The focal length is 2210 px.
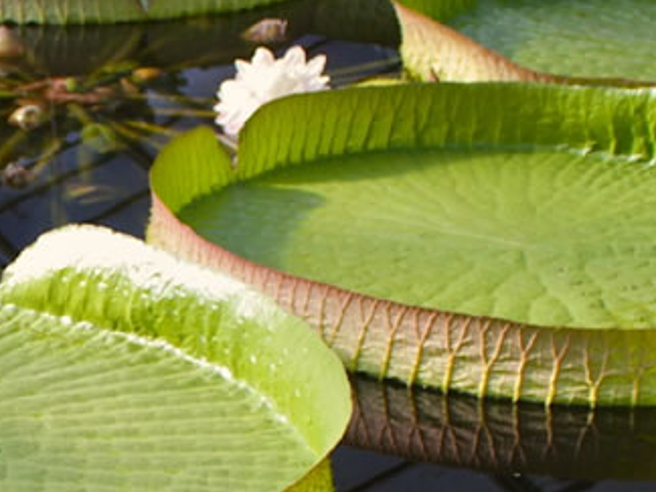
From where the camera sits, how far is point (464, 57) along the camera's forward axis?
3.47 meters

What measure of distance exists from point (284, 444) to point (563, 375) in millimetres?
444

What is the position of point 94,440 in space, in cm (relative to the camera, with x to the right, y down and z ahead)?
(-23, 19, 218)

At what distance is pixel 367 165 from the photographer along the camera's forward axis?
10.1 ft

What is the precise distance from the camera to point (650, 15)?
13.0ft

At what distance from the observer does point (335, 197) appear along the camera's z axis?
2.97m

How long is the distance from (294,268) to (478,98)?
0.59 metres

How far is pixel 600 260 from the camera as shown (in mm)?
2786

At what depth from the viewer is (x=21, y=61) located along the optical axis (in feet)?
12.3

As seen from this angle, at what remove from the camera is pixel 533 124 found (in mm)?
3200

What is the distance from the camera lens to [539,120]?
3.20 meters

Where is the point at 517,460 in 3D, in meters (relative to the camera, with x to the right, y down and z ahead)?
(0.20, 0.23, 2.46)

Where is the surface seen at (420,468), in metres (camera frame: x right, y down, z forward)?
(0.10, 0.24, 2.43)

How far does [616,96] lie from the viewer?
3179 millimetres

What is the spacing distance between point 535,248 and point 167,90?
1.07 meters
